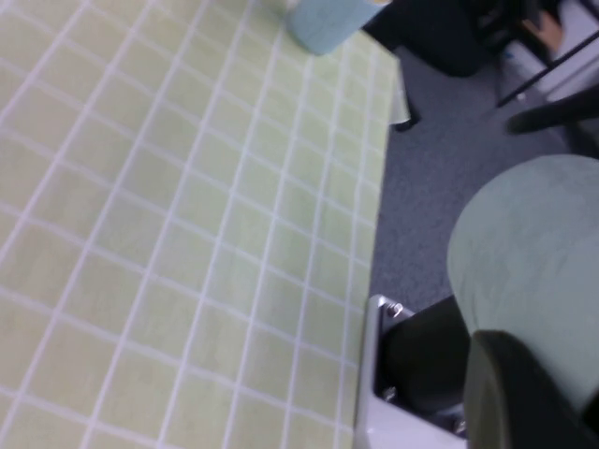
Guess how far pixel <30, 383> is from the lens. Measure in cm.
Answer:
Around 31.4 cm.
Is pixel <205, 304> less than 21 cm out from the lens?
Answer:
No.
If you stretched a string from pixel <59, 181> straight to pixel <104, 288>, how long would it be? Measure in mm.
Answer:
Around 80 mm.
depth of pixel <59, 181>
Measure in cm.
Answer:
Around 38.0 cm.
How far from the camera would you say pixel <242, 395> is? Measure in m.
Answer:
Around 0.382 m.
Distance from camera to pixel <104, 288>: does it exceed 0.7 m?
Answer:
No.
